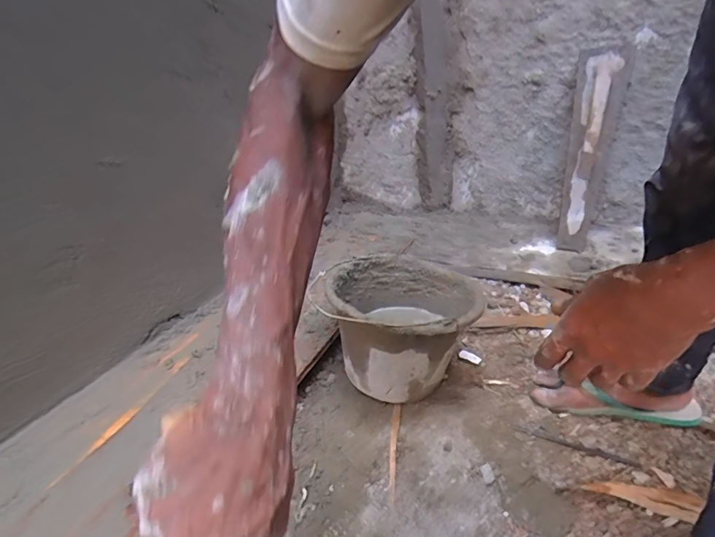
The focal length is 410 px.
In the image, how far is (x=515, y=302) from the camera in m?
1.06

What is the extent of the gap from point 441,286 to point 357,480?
1.354ft

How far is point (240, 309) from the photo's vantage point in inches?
11.17

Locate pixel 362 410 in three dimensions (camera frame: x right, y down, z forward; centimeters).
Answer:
(0.9, 26.7, 78.1)

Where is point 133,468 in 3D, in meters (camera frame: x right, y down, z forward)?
(-0.324, 0.289, 0.601)

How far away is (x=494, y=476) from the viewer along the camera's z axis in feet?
2.18

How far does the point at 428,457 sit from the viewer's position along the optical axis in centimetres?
69.8

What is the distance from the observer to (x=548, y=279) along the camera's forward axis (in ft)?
3.57

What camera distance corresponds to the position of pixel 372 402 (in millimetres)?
794

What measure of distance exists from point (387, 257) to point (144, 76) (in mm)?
550

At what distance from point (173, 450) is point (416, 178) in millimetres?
1349

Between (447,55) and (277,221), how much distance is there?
1.20m

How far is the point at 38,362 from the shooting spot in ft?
2.26

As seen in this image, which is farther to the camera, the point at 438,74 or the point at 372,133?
the point at 372,133

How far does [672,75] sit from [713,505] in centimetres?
103.7

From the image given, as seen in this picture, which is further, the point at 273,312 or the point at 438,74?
the point at 438,74

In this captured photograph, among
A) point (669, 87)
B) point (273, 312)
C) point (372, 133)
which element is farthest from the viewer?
point (372, 133)

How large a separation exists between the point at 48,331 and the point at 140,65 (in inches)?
18.32

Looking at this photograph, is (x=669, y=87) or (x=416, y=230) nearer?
(x=669, y=87)

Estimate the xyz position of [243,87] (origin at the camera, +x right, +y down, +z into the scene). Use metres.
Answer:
(-0.302, -0.478, 1.098)

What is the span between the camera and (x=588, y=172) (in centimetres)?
111.5

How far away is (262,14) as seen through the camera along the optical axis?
1.09 meters

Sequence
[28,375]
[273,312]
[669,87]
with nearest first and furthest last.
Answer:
[273,312] → [28,375] → [669,87]
